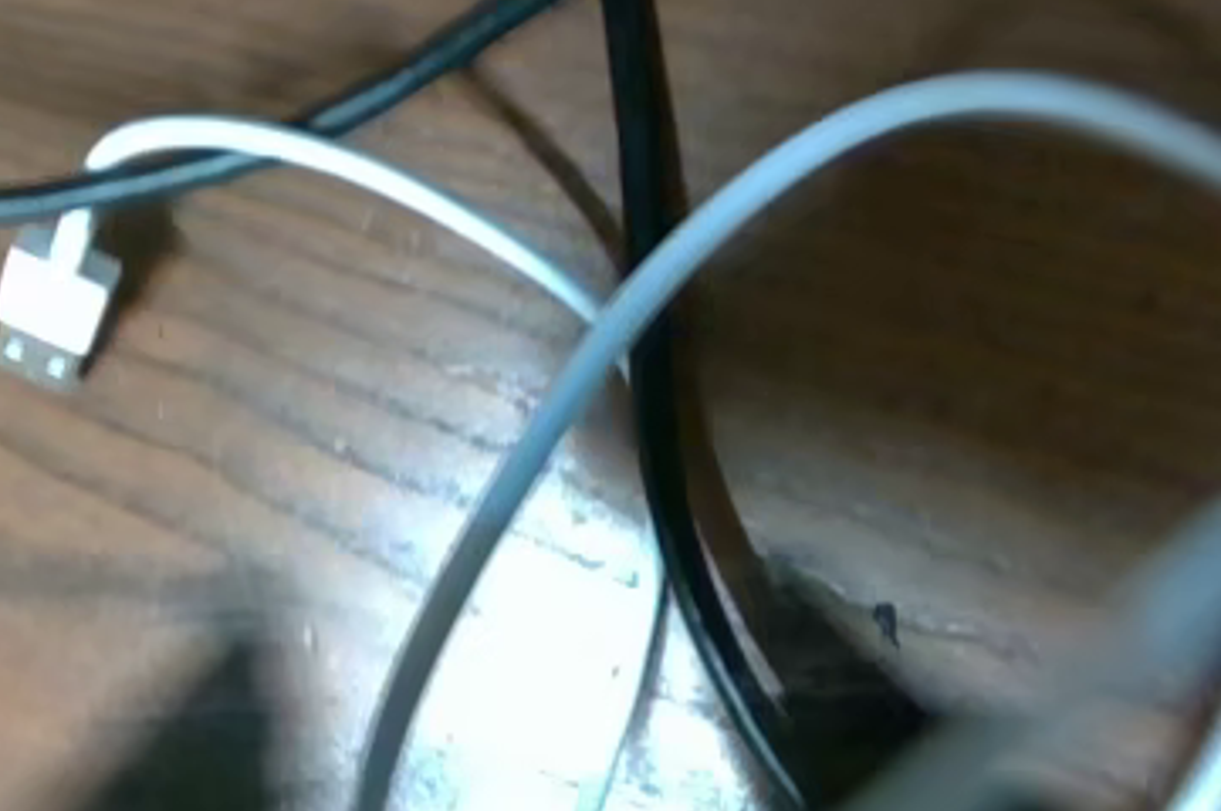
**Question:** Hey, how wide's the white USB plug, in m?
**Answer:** 0.015m.

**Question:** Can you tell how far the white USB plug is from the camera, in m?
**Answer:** 0.145m.

